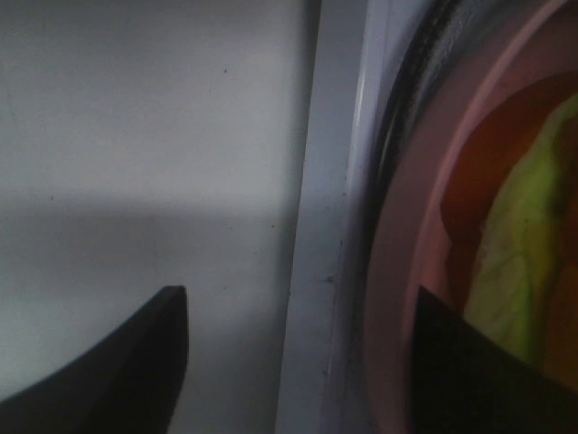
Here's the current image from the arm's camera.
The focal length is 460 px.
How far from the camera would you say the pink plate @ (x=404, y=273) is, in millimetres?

around 115 mm

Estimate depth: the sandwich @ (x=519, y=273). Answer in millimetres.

around 137 mm

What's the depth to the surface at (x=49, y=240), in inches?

around 6 in

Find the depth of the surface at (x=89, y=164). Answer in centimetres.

around 15 cm

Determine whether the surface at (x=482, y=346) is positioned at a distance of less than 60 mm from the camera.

nope

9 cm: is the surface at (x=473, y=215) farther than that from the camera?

yep

